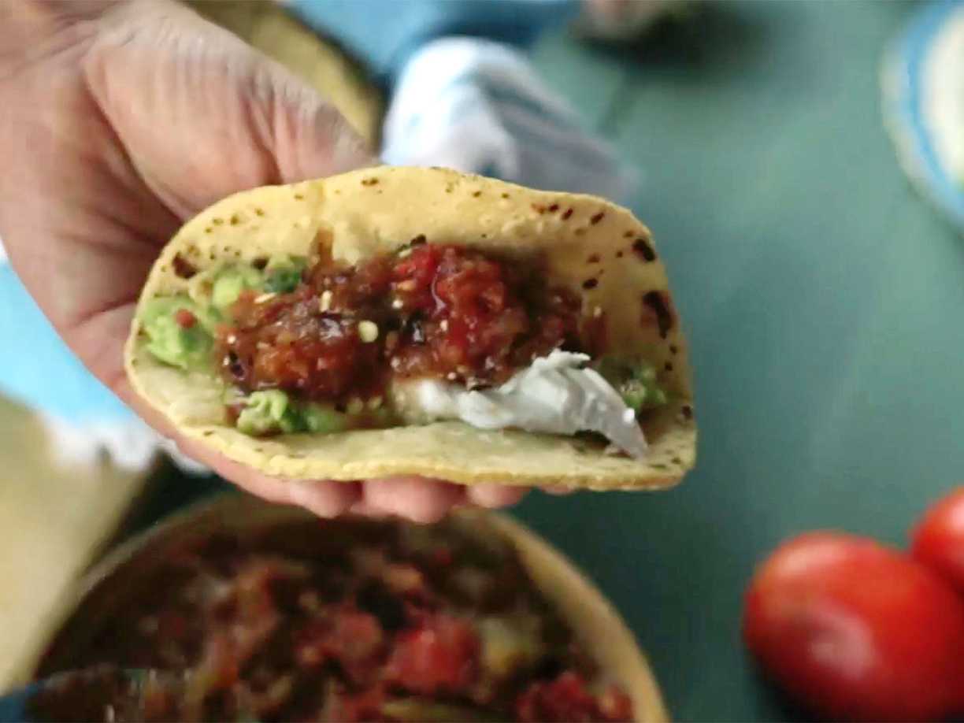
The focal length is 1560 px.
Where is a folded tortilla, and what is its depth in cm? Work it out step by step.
Location: (438, 217)
Edges: (145, 291), (684, 348)
Span in the image = √((684 − 145)² + (348 − 291)²) = 542 px
True span ≈ 13.4 cm
Depth = focal length × true span ÷ span in the image = 1560 × 13.4 ÷ 542 = 38.6 cm
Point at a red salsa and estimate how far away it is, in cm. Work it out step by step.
Location: (399, 324)
Edges: (217, 347), (579, 304)
Span in the image = √((579 − 217)² + (347 − 304)²) = 365 px
True span ≈ 9.1 cm
Depth = focal length × true span ÷ span in the image = 1560 × 9.1 ÷ 365 = 38.9 cm
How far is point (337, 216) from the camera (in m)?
0.389
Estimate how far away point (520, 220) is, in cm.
38.2
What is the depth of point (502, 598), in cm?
49.8
